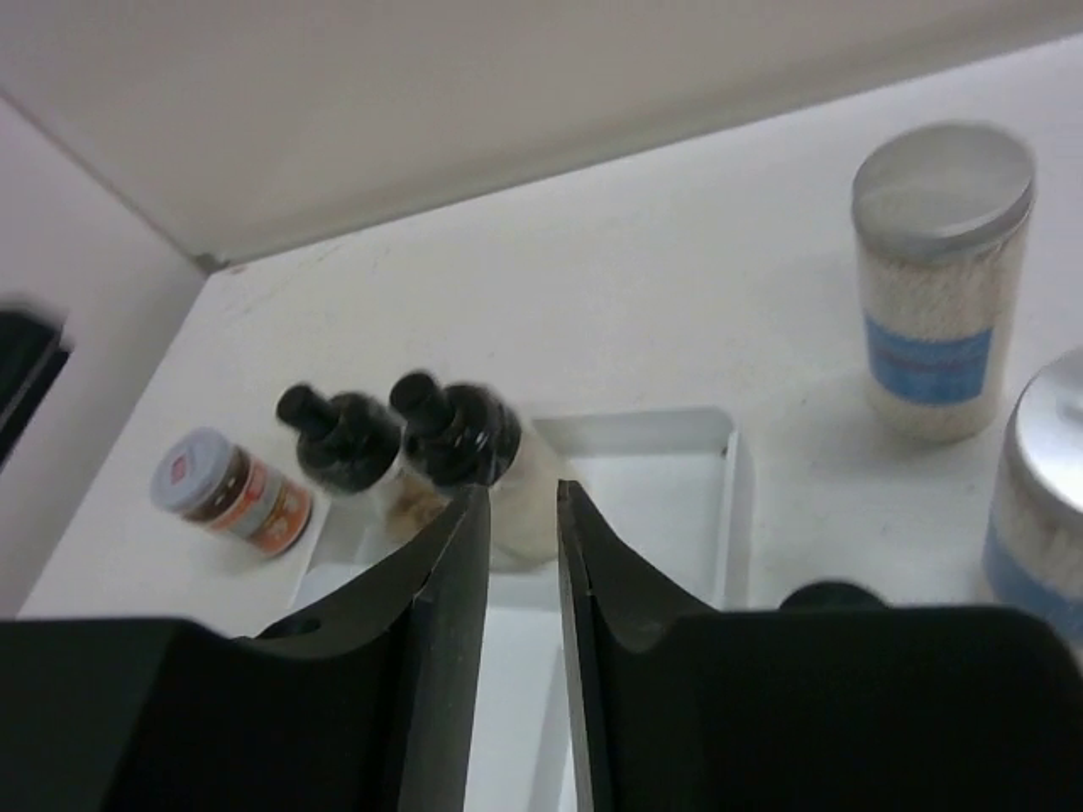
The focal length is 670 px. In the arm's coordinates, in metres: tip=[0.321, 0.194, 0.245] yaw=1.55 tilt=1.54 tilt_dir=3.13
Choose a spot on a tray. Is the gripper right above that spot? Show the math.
Tray: pixel (667, 474)
Going straight down, the gripper lands at: (746, 718)
Error right in the picture ≈ -0.020 m
Error up in the picture ≈ 0.136 m
Picture right, in the arm's axes = (cos(yaw), sin(yaw)) = (cos(1.55), sin(1.55)) = (0.021, 1.000)
Picture up, in the arm's axes = (-sin(yaw), cos(yaw)) = (-1.000, 0.021)
Move = error right * picture right + error up * picture up = -0.020 * (0.021, 1.000) + 0.136 * (-1.000, 0.021) = (-0.136, -0.017) m
New position = tip + move = (0.321, 0.194) + (-0.136, -0.017) = (0.185, 0.177) m
Distance to move = sqrt((-0.136)^2 + (-0.017)^2) = 0.137 m
Lined up (within 0.02 m)? 0.137 >= 0.02, so no
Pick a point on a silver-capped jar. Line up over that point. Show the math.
Silver-capped jar: pixel (1033, 559)
Going straight down, the gripper lands at: (746, 718)
Error right in the picture ≈ 0.114 m
Error up in the picture ≈ 0.013 m
Picture right, in the arm's axes = (cos(yaw), sin(yaw)) = (cos(1.55), sin(1.55)) = (0.021, 1.000)
Picture up, in the arm's axes = (-sin(yaw), cos(yaw)) = (-1.000, 0.021)
Move = error right * picture right + error up * picture up = 0.114 * (0.021, 1.000) + 0.013 * (-1.000, 0.021) = (-0.011, 0.114) m
New position = tip + move = (0.321, 0.194) + (-0.011, 0.114) = (0.310, 0.308) m
Distance to move = sqrt((-0.011)^2 + 0.114^2) = 0.115 m
Already lined up (within 0.02 m)? 0.115 >= 0.02, so no
